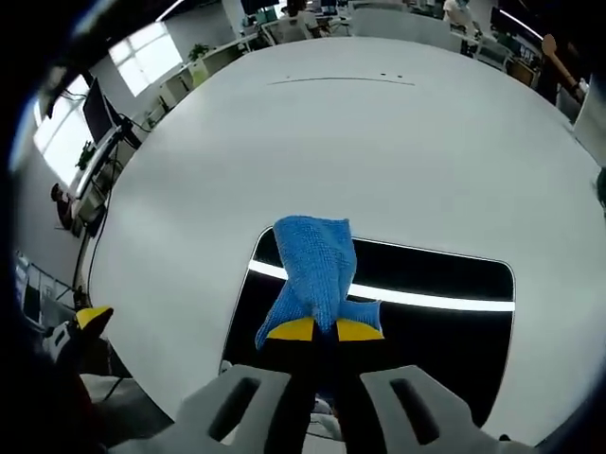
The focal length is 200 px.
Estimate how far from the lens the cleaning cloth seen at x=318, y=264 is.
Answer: about 11.1 cm
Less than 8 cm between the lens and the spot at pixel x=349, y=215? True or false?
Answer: false
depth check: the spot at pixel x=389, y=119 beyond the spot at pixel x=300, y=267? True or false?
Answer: true
